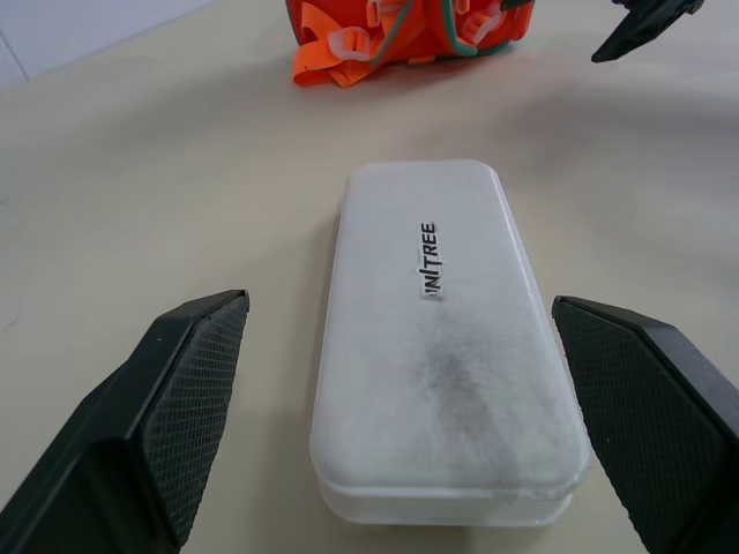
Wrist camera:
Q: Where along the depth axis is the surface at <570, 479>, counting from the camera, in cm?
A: 10.0
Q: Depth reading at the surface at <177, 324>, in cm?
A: 7.4
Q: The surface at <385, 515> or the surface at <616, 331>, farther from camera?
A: surface at <385, 515>
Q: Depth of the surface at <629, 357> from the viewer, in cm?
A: 7.4
